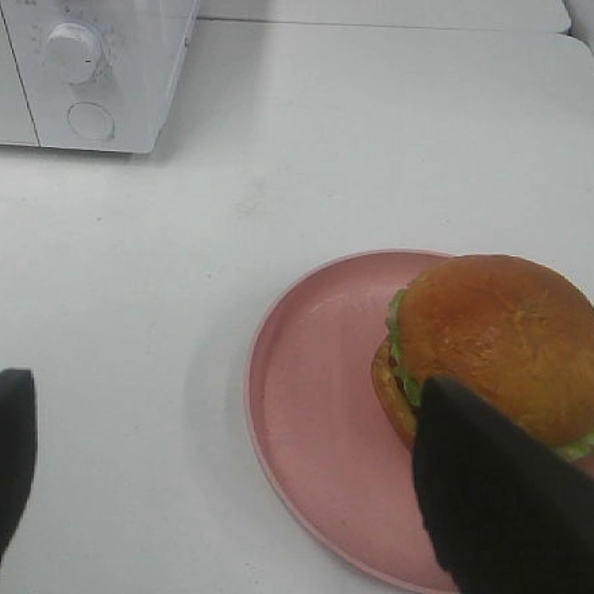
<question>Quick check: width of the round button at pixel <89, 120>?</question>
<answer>34 mm</answer>
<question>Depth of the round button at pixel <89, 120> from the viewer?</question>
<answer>514 mm</answer>
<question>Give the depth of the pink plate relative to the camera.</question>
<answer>368 mm</answer>
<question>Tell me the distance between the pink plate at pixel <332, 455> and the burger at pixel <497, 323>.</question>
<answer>118 mm</answer>
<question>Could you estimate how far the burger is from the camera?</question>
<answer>312 mm</answer>
